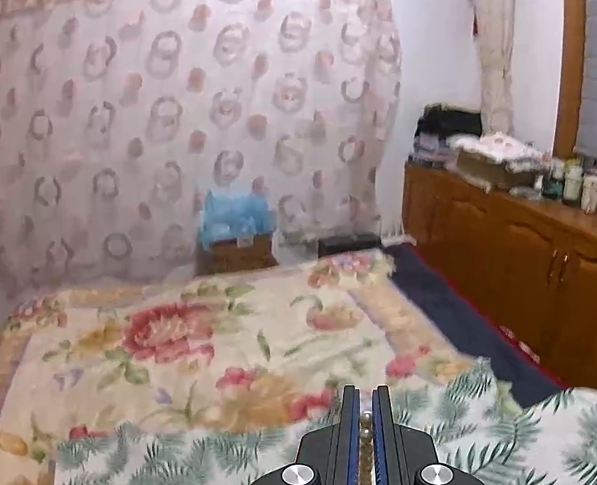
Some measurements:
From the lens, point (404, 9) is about 1.87 m away.
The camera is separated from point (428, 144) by 2.07 m.
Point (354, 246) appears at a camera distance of 2.16 m.
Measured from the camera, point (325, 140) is 2.01 m away.
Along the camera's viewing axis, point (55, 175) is 1.64 m out.
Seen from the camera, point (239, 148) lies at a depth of 1.93 m.
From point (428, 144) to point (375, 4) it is 0.86 m.
